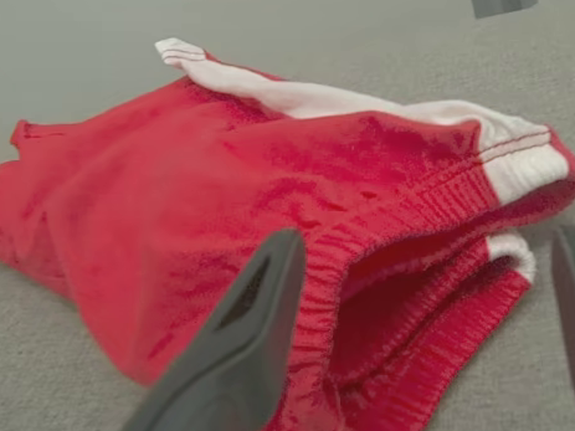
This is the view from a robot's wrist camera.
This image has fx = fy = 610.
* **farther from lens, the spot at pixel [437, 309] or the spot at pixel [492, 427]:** The spot at pixel [437, 309]
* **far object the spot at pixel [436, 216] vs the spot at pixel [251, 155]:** The spot at pixel [251, 155]
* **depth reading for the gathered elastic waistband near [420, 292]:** 165 millimetres
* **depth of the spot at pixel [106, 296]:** 200 millimetres
